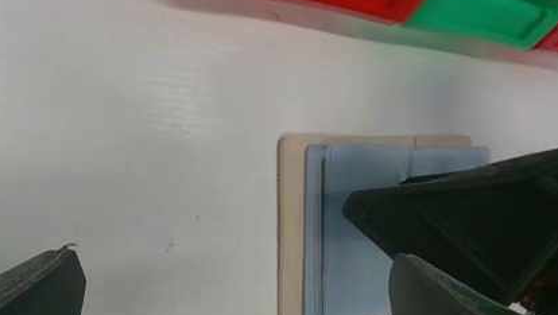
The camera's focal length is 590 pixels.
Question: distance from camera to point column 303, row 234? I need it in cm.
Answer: 28.9

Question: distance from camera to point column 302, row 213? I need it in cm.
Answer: 28.9

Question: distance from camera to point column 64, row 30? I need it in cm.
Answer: 21.3

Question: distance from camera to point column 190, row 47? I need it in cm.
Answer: 24.8

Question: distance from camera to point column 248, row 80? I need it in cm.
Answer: 26.8

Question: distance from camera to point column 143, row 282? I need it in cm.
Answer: 23.4

